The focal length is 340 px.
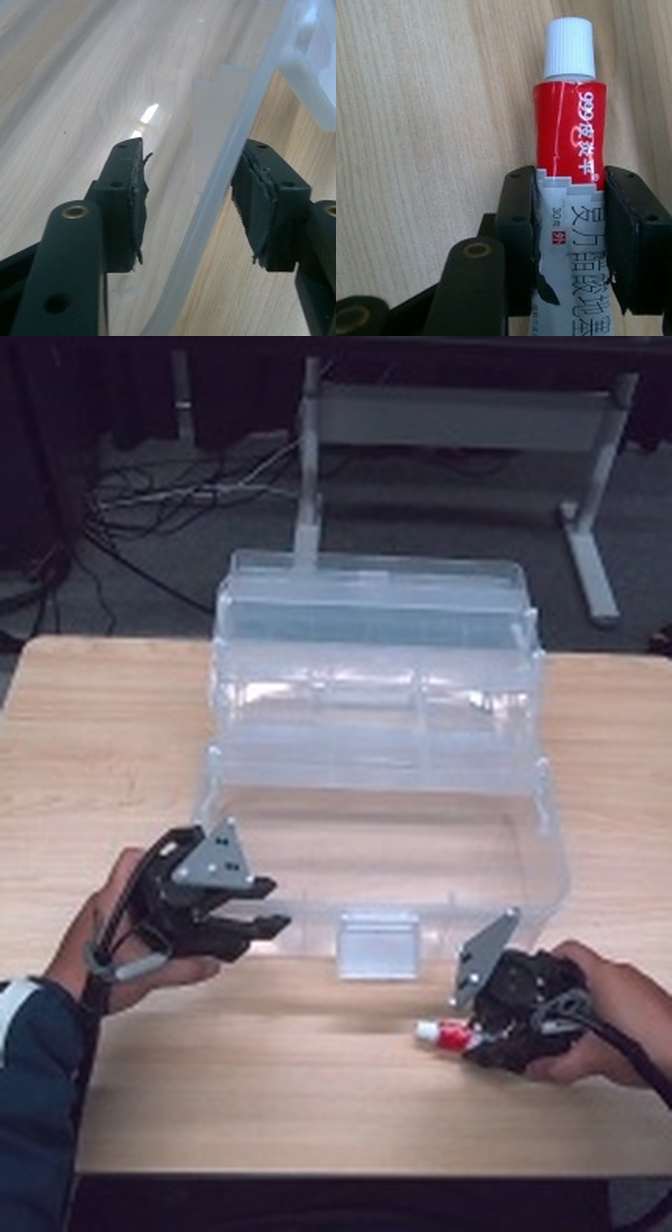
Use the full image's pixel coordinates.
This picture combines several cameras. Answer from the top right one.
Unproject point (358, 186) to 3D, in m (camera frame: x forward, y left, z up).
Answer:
(0.119, 0.048, -0.006)

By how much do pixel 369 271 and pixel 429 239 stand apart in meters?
0.022

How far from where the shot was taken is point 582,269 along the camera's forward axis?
0.081 metres

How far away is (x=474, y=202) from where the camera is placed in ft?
0.374

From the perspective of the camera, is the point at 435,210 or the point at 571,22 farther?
the point at 435,210

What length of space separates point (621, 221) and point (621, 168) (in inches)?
1.47

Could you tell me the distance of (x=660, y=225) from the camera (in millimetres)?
64

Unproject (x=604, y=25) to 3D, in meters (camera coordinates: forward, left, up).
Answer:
(0.109, -0.033, 0.047)

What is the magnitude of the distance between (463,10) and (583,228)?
0.082 metres

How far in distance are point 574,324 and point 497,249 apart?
0.104 ft

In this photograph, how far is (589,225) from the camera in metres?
0.082

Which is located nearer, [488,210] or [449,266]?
[449,266]

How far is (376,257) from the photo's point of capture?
118 millimetres

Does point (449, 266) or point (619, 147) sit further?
point (619, 147)

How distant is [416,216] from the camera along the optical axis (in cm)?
11.6

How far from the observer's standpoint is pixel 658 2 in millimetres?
107

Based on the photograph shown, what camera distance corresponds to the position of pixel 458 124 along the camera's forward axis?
11.5 centimetres

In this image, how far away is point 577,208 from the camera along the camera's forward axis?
0.082m

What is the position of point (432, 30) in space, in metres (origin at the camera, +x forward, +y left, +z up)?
(0.116, 0.023, 0.046)

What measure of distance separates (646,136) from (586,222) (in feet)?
0.143

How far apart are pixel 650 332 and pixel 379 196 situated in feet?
0.331
